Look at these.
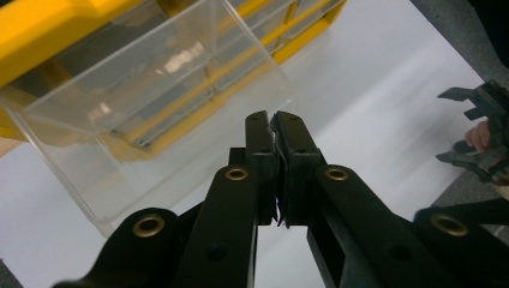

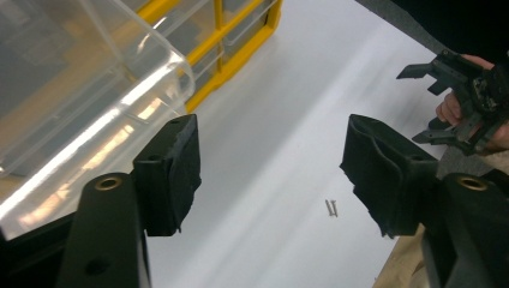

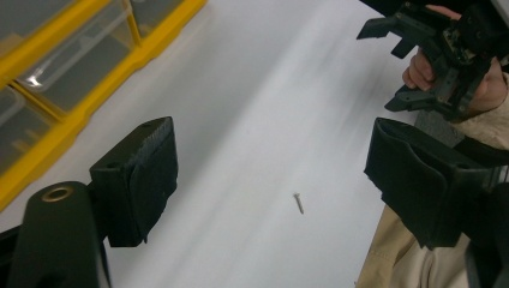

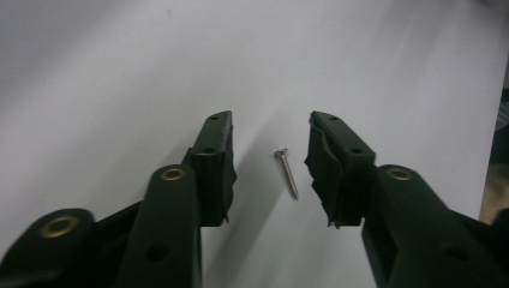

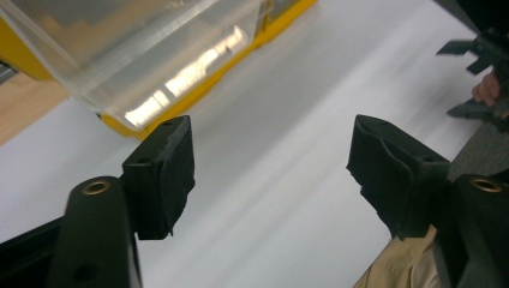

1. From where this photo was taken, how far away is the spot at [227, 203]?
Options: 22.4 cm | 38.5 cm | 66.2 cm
38.5 cm
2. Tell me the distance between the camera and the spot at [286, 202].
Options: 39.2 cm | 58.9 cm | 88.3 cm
39.2 cm
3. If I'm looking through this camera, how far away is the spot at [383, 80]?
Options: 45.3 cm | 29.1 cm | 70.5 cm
45.3 cm
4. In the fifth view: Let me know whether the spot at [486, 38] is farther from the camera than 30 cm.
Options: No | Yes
Yes
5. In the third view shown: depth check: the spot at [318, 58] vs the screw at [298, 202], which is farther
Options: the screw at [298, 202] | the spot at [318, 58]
the spot at [318, 58]
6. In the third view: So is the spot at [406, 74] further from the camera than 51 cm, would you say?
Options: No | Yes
No
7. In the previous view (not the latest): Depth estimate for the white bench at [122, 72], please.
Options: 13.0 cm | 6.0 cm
13.0 cm
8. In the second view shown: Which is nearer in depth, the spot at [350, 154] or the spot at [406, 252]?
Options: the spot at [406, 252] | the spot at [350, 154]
the spot at [350, 154]
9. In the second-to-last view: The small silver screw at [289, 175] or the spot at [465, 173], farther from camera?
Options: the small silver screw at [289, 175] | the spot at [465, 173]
the spot at [465, 173]
